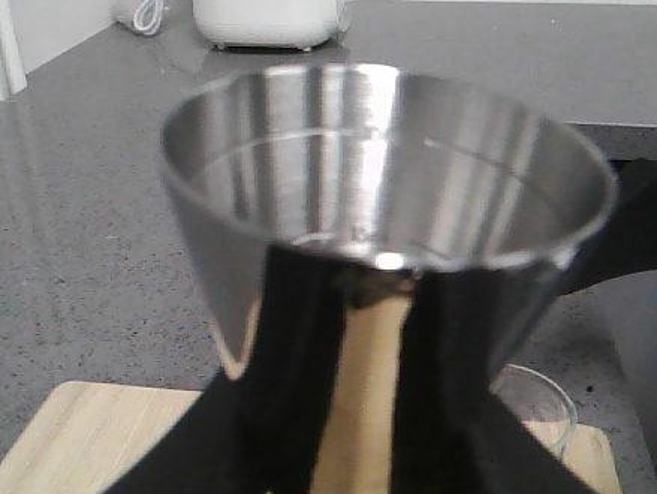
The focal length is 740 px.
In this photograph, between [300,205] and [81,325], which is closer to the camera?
[300,205]

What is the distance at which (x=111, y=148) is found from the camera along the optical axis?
689mm

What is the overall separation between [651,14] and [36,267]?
3.299 ft

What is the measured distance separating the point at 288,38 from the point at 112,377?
2.014 ft

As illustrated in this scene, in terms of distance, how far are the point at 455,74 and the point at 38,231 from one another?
0.53m

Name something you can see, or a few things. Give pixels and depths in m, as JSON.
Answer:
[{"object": "jigger", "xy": [385, 285], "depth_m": 0.055}]

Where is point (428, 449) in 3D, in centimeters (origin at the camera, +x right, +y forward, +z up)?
(1.0, 7.8, -2.1)

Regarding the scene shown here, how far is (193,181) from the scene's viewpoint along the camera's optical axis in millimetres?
82

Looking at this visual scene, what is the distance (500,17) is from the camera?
1.12 meters

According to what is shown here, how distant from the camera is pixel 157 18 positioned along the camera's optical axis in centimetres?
103.0

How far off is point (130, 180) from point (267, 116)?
1.862 feet

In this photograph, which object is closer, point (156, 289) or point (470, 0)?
point (156, 289)

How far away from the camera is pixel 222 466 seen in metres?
0.07

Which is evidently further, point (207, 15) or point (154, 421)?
point (207, 15)

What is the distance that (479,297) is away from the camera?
0.191 ft

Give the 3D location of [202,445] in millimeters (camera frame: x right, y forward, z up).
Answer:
(-12, 76, -19)

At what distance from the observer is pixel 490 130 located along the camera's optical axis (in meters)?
0.10

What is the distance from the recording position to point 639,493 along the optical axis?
1.143 feet
